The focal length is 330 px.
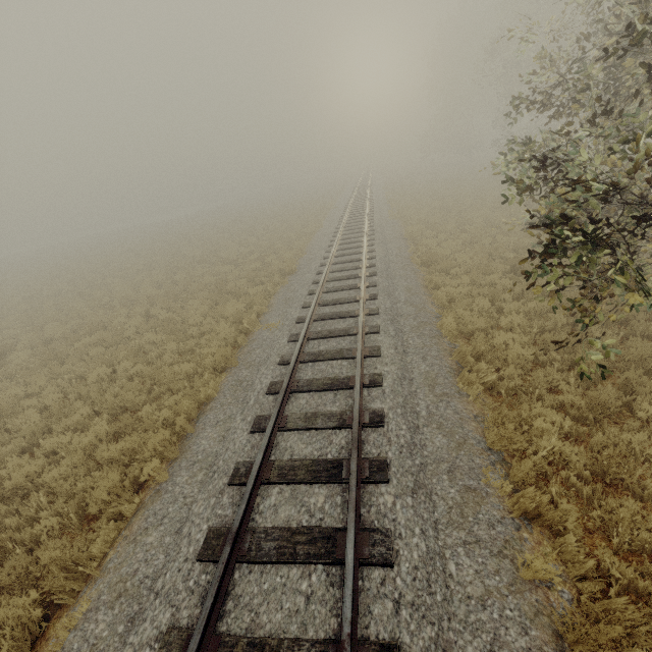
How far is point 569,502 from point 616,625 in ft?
6.27

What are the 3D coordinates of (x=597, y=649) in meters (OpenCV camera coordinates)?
(2.48, 2.95, 2.97)

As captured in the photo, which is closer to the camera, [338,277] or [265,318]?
[265,318]

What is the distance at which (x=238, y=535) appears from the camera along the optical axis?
14.2 feet

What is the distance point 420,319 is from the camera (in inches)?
356

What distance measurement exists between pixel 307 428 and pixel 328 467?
3.16 feet

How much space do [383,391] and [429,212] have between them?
19.3m

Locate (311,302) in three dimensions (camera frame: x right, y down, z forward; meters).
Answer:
(-0.50, -0.81, 10.99)

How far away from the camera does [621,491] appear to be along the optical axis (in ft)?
15.4

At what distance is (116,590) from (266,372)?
4482 millimetres

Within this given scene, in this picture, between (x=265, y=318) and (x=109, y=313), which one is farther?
(x=109, y=313)

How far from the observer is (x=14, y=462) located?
22.2 feet

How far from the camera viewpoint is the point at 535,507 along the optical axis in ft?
13.8

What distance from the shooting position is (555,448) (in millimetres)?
4902

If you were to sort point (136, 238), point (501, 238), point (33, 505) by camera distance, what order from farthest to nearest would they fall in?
point (136, 238), point (501, 238), point (33, 505)

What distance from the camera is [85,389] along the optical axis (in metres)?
9.06

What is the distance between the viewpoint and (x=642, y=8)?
5520mm

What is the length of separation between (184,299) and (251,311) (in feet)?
15.5

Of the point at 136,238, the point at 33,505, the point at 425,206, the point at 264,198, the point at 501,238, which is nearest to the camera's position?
the point at 33,505

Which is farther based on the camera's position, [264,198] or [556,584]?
[264,198]
